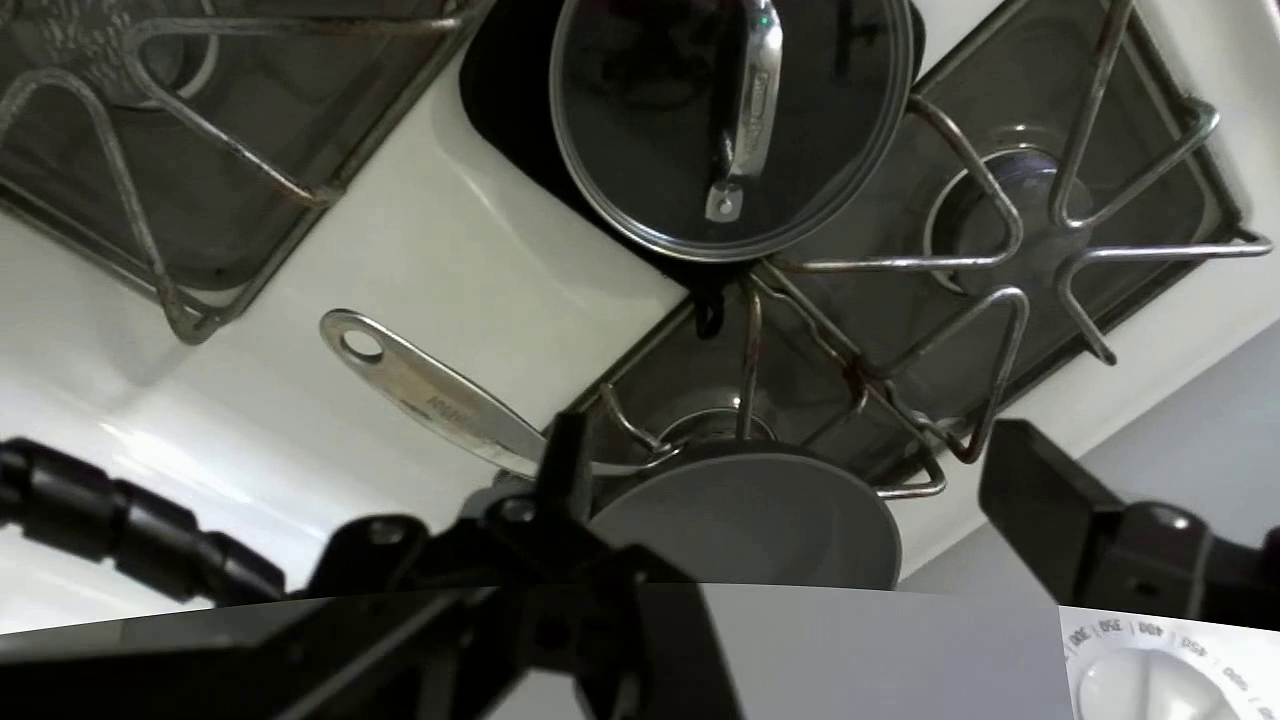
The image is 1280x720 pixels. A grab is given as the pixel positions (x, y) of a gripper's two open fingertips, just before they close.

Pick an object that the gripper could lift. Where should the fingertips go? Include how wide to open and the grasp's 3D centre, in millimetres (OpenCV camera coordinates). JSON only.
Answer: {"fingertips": [[433, 441], [495, 376]], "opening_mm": 58, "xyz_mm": [-105, 27, 424]}

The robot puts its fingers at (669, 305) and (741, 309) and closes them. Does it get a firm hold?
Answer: Yes

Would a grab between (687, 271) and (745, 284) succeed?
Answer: No

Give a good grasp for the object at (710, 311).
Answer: [[676, 301], [733, 312]]

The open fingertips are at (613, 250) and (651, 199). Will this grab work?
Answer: Yes

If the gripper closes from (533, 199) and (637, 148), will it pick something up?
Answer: Yes

